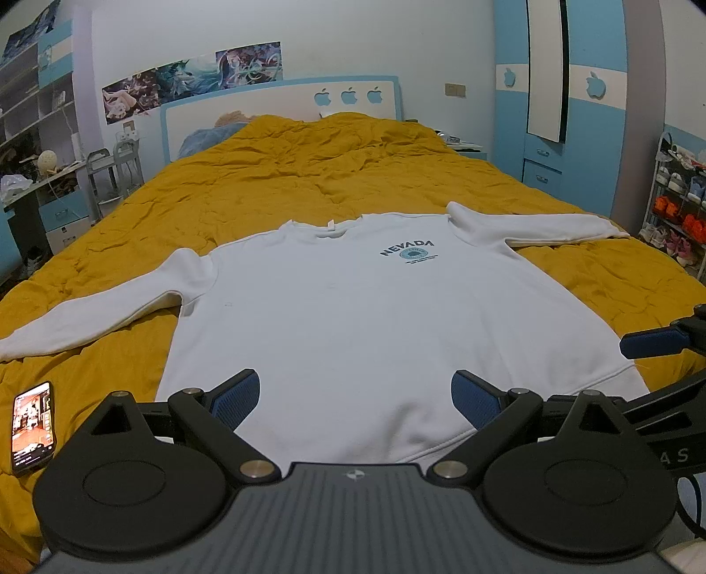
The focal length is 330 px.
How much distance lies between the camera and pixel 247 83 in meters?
1.747

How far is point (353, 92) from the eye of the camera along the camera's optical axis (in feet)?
6.186

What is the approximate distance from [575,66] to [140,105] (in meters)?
2.721

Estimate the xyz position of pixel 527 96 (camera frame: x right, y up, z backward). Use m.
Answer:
(1.200, 1.373, -1.735)

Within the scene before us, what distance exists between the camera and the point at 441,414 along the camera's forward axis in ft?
0.770

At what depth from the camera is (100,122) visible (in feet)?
5.139

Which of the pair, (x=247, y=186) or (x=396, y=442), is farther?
(x=247, y=186)

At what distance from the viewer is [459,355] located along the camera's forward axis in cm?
29.3

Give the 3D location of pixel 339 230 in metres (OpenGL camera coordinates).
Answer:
(-0.026, 0.135, -0.667)

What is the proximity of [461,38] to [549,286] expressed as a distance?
242.2 centimetres

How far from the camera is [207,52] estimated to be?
5.104 ft

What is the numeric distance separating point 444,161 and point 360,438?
1284 mm

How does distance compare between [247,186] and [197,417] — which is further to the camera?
[247,186]

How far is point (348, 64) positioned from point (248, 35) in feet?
2.305

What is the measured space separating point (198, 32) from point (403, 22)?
54.57 inches

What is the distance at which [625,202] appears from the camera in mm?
1338

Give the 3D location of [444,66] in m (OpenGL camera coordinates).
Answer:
(0.669, 1.675, -1.909)

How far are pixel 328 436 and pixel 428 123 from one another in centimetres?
242.2

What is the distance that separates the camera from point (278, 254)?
1.931 feet

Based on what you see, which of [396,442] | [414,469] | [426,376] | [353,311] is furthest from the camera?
[353,311]

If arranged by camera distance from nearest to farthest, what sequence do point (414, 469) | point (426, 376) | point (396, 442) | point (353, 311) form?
point (414, 469) → point (396, 442) → point (426, 376) → point (353, 311)

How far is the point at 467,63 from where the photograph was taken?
1913 millimetres

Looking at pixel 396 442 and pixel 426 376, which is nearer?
pixel 396 442
